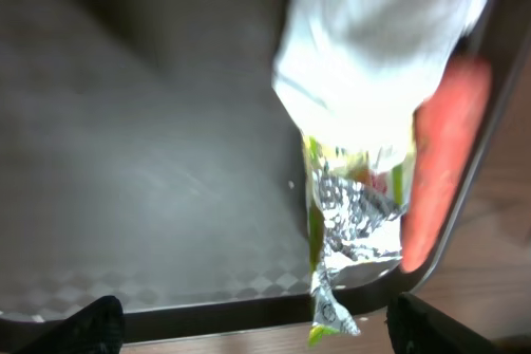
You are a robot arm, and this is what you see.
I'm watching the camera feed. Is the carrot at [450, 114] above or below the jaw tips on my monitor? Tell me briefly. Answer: The carrot at [450, 114] appears above the jaw tips in the 2D image.
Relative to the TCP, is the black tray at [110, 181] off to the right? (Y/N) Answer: N
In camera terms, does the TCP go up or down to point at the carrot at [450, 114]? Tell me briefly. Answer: It's up.
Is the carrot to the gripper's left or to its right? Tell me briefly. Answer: I'm going with right.
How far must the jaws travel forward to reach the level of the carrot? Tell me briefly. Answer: 8.0cm ahead.
